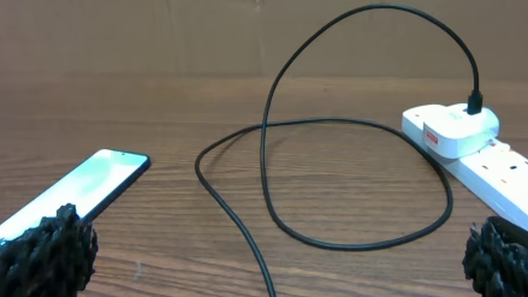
Input: the phone less than 200 millimetres from the end effector fingertips
a) No
b) Yes
Output: a) No
